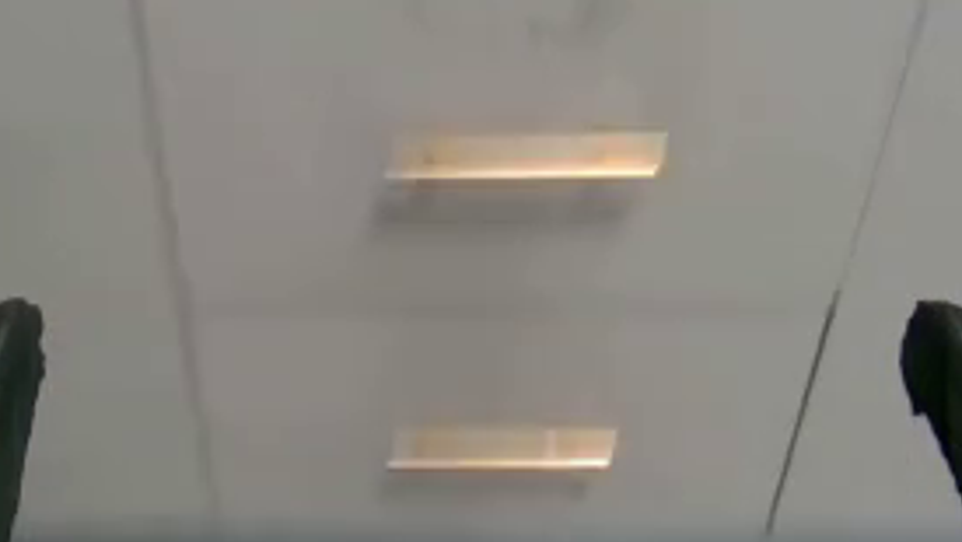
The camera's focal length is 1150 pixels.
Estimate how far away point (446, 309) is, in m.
0.709
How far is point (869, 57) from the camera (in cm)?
59.3
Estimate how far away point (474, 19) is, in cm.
57.8
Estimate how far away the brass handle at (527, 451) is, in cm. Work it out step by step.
Actual size ≈ 15.6 cm
Opposite edges: (390, 451), (613, 451)
Apparent size = 613 - 390 = 223 px
Distance = focal length × actual size / apparent size = 1150 × 15.6 / 223 = 80.4 cm
